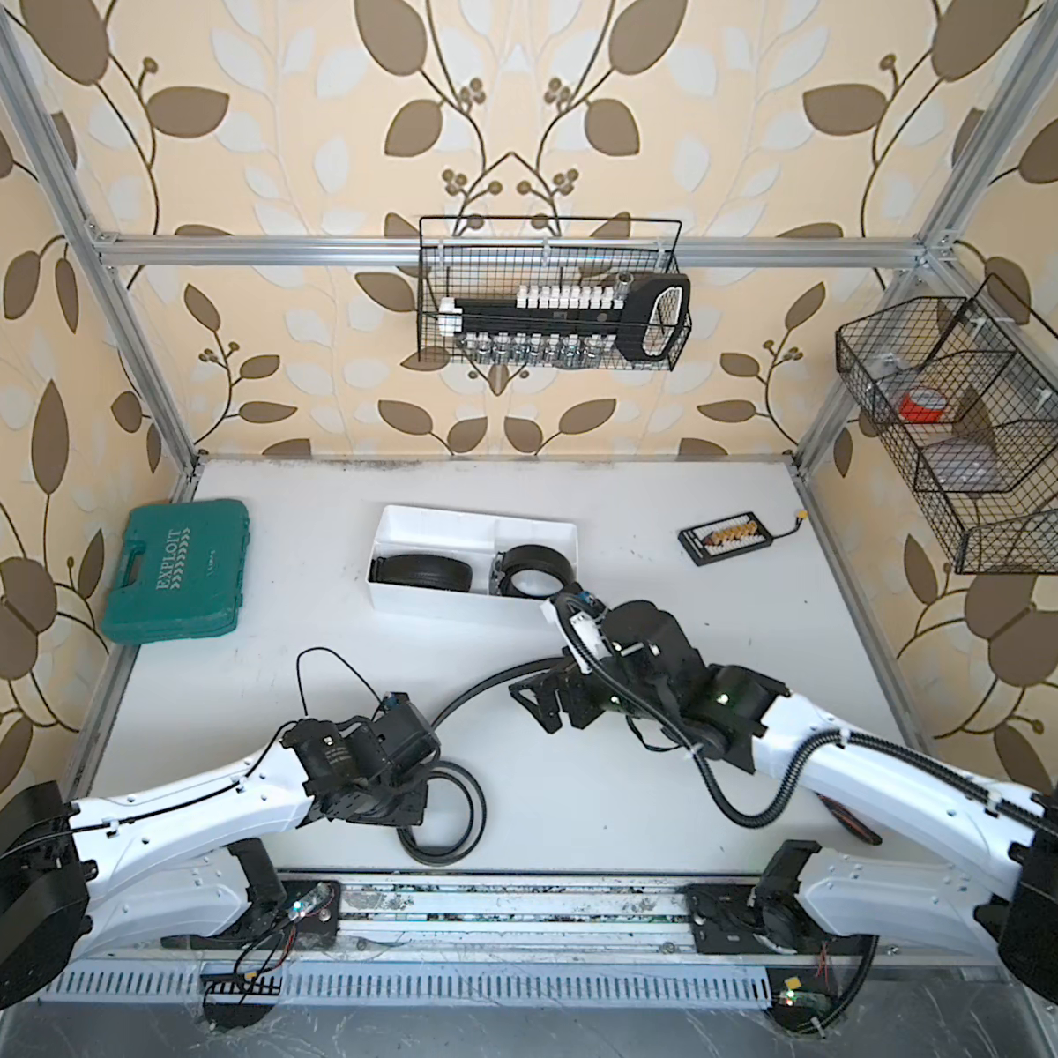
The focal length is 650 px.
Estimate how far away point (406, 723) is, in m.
0.644
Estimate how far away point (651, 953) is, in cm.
74.3
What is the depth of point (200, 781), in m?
0.515
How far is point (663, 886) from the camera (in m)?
0.782
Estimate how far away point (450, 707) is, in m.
0.876
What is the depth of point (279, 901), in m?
0.669
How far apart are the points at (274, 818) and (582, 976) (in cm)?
42.4
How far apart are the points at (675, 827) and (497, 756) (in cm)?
24.1
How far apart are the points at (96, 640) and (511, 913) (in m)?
0.718
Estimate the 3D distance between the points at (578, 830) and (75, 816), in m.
0.598
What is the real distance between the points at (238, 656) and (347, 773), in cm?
45.5
